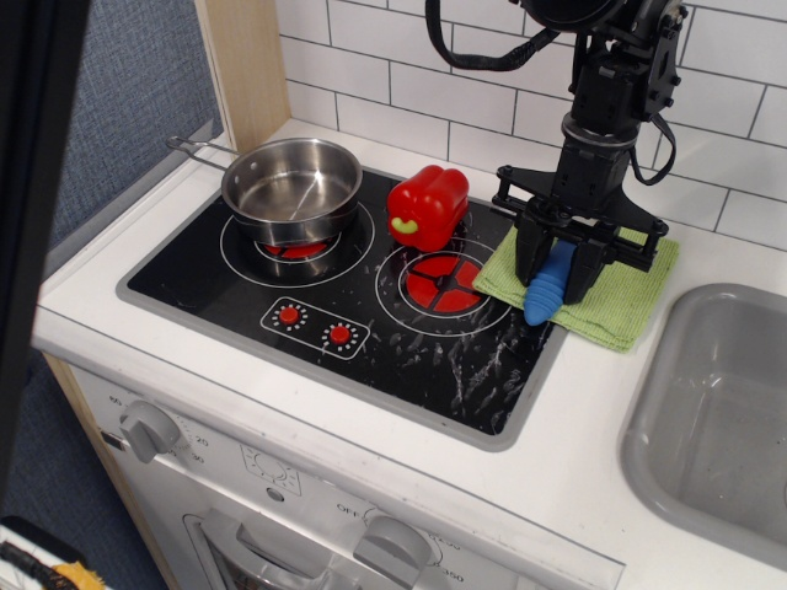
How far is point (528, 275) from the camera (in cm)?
46.1
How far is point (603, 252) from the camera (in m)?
0.42
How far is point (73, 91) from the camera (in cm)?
14.5
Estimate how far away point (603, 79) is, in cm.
37.6
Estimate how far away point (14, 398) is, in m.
0.17
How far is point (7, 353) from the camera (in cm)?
16.1
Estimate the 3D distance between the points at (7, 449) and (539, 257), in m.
0.34
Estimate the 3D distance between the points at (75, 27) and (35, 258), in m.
0.05
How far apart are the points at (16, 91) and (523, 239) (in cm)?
34.4
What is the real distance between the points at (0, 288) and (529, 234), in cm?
33.4
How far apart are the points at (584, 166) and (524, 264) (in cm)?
7.7
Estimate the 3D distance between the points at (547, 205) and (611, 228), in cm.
4.0
